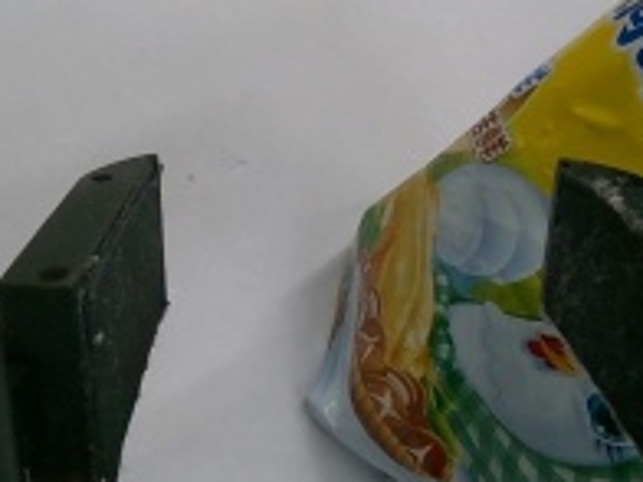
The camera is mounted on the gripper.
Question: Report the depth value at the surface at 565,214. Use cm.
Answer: The depth is 10.2 cm.

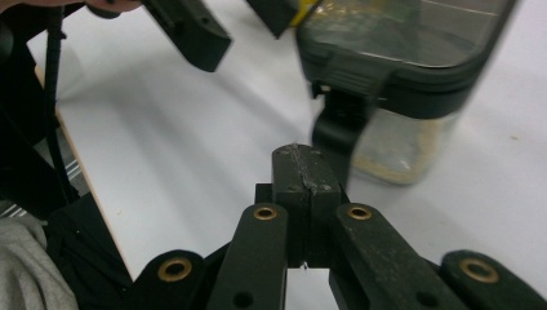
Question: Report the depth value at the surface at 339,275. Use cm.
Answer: The depth is 7.1 cm.

